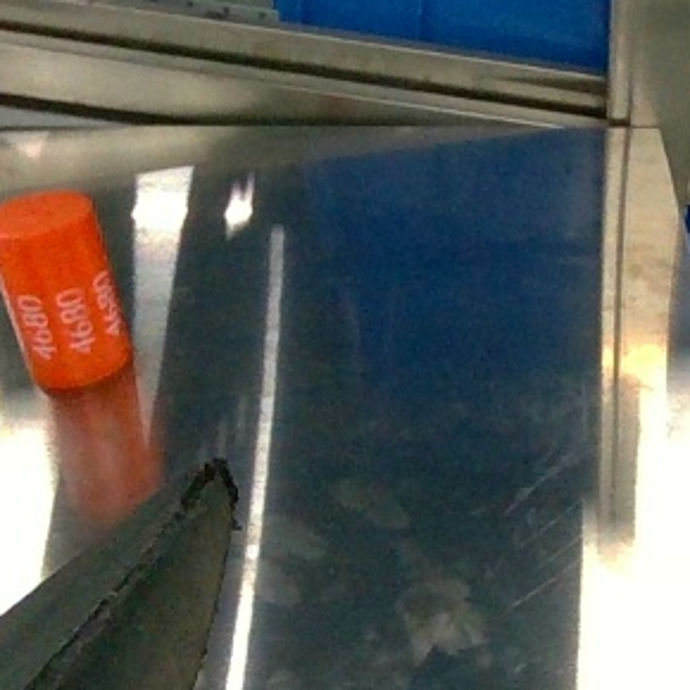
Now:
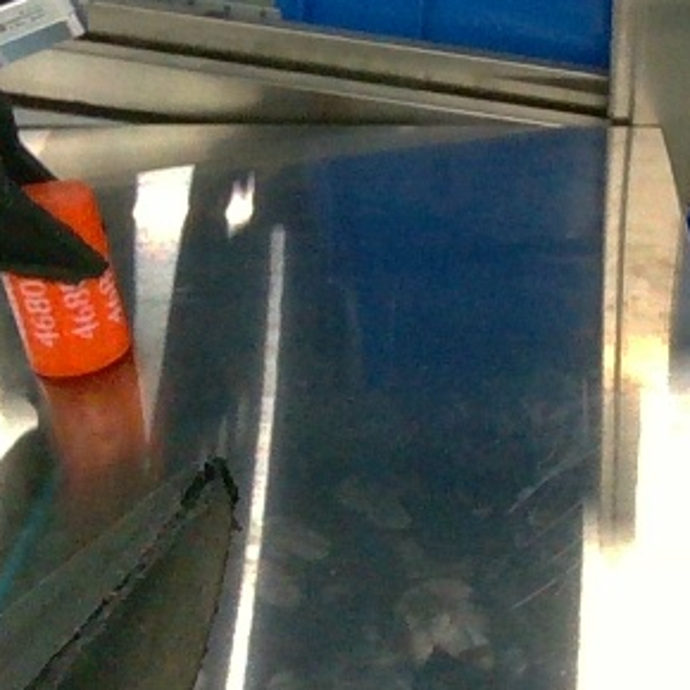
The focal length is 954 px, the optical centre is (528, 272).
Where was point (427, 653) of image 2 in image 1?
[425, 652]
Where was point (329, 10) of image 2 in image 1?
[328, 12]
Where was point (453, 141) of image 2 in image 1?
[451, 142]
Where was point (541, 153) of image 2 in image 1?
[539, 154]
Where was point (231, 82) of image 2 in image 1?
[231, 83]
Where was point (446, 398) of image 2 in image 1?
[444, 399]
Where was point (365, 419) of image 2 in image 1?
[363, 420]
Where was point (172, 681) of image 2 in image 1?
on the gripper
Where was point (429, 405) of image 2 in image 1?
[427, 406]
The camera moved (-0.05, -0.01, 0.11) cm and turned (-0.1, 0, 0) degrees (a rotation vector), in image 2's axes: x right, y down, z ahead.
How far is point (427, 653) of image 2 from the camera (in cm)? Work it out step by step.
In image 1: (425, 652)
Lens distortion: small
Without the rotation = (425, 652) rotated by (0.1, 0, 0) degrees = (425, 650)
Parallax in y = 650 - 653 = -3 px, too small to triangulate
Estimated depth ≈ 32.3 cm
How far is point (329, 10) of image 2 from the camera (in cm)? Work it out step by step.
In image 1: (328, 12)
Lens distortion: small
Without the rotation = (328, 12) rotated by (0.1, 0, 0) degrees = (328, 10)
Parallax in x = 328 - 329 = -1 px, too small to triangulate
Estimated depth ≈ 80.2 cm
